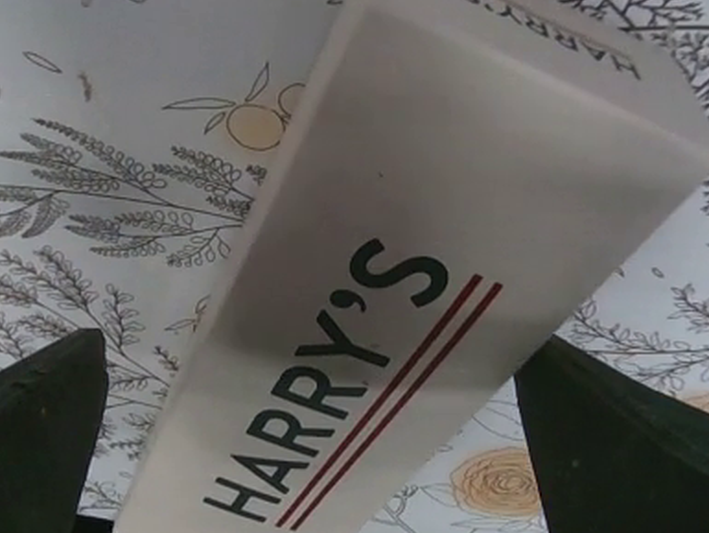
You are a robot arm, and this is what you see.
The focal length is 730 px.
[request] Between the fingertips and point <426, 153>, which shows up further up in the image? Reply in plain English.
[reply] In the image, point <426, 153> appears further up.
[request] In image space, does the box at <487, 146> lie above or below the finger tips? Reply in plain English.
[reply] In the shot, the box at <487, 146> is above the finger tips.
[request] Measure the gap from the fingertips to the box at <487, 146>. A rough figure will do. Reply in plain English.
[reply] The box at <487, 146> is located 6 cm from the end effector's fingertips.
